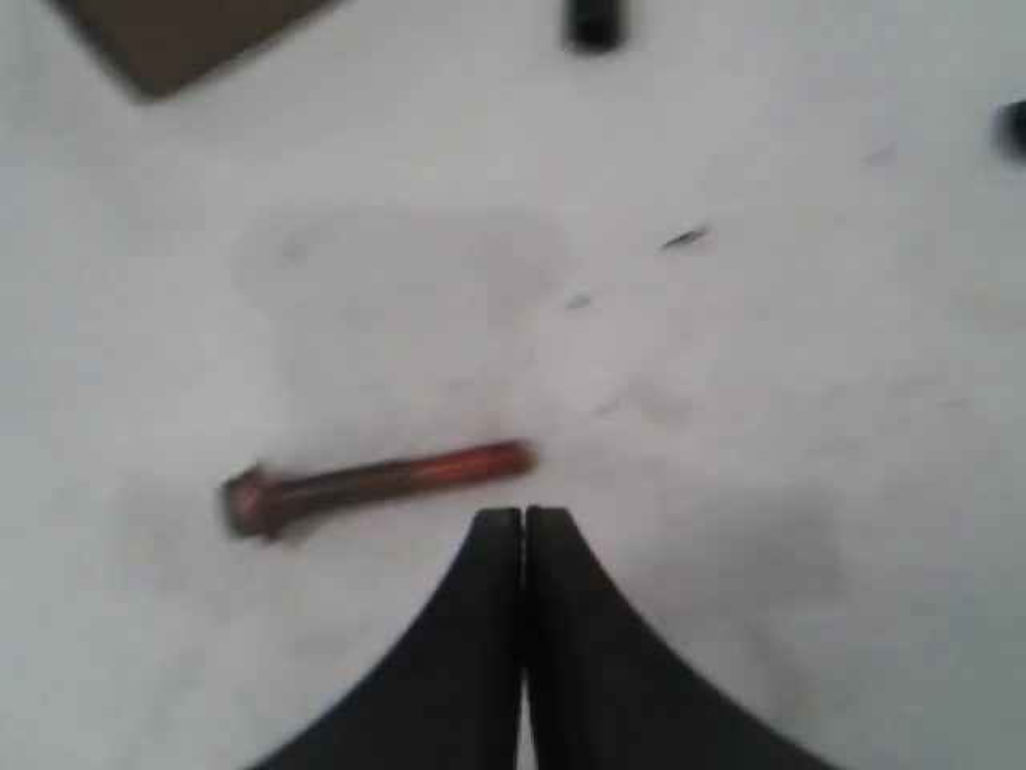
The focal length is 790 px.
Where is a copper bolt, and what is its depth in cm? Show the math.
Position in the image: (265, 504)
Edges: (223, 506), (497, 479)
Span in the image = √((497 - 223)² + (506 - 479)²) = 275 px
True span ≈ 7.2 cm
Depth = focal length × true span / span in the image = 790 × 7.2 / 275 = 20.7 cm
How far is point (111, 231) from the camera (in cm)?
24.5
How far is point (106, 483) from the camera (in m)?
0.213
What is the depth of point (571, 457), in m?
0.220
